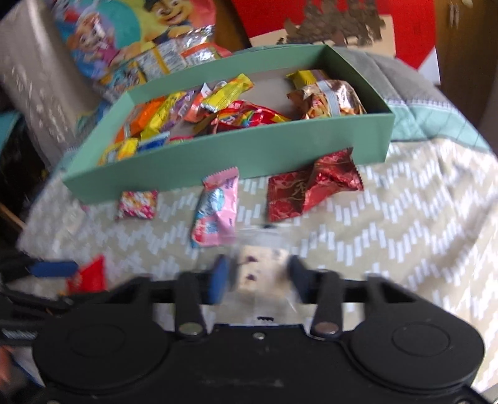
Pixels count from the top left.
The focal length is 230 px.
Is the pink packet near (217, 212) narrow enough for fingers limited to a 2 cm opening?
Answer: No
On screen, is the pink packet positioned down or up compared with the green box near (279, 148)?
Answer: Down
